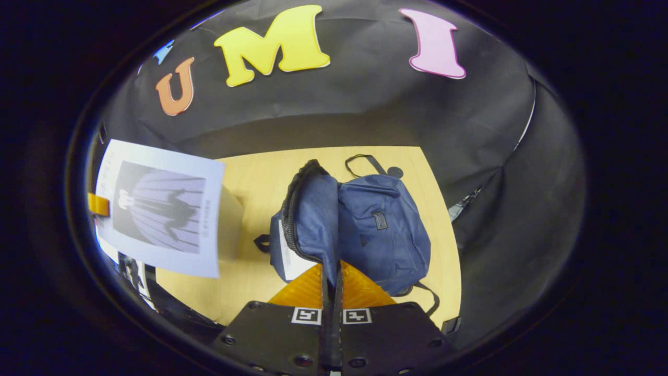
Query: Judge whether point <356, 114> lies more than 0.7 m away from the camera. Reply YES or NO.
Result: NO
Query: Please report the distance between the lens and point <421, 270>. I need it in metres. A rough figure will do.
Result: Its depth is about 0.33 m.
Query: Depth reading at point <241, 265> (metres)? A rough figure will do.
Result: About 0.43 m from the camera.
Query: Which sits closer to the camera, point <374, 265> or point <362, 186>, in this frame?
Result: It's point <374, 265>.
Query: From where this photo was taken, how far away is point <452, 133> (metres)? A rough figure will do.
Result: Estimated at 0.46 m.
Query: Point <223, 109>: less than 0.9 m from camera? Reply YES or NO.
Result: YES
